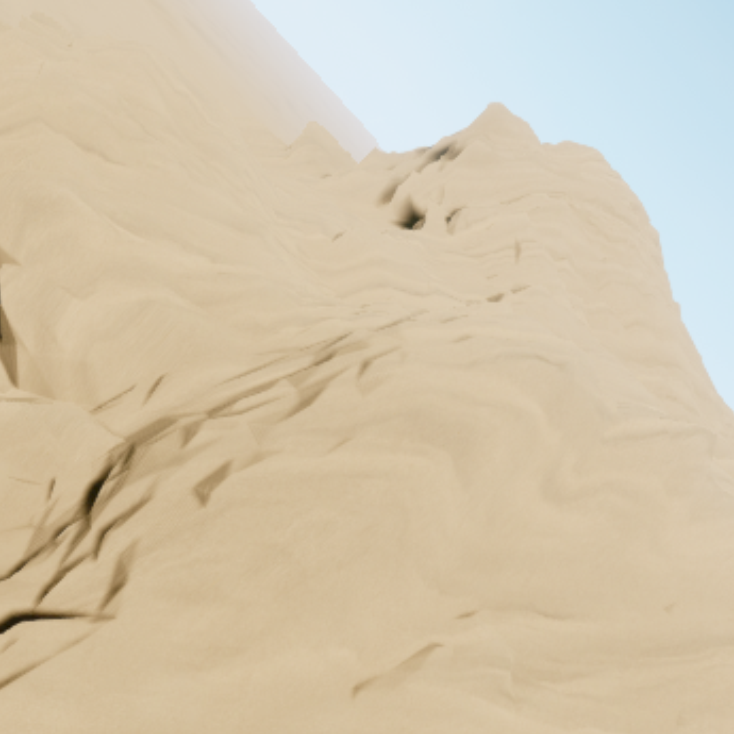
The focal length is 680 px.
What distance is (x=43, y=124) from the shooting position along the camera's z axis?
44.9ft

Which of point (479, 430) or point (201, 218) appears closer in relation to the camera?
point (479, 430)

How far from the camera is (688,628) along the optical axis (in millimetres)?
12226

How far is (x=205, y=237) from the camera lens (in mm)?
14416

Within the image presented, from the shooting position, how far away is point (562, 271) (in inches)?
775

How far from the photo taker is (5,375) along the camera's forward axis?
48.3 ft

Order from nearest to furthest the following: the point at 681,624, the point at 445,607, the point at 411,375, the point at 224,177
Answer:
the point at 411,375 < the point at 445,607 < the point at 681,624 < the point at 224,177

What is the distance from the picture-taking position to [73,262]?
12.8 metres

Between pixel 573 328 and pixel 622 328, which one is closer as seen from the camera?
pixel 573 328

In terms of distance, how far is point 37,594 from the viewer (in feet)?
30.8

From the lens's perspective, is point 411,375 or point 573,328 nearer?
point 411,375

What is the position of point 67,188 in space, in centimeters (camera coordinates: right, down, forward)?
(-551, -318, 1270)

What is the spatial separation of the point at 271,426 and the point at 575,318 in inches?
428

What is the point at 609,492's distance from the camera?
11977mm

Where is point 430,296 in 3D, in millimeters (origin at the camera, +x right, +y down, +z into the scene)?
(1456, -1539, 16827)

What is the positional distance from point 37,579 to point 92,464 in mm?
2573

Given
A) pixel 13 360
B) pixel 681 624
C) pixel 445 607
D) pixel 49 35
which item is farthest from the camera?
pixel 49 35

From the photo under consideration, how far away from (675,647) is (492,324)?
6622 mm

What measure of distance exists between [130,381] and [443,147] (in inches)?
667

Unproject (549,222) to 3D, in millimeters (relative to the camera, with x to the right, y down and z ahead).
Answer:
(5193, -3975, 21117)

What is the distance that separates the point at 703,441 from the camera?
1254cm

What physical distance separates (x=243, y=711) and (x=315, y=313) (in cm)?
770

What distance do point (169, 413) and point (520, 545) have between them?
6.52 metres
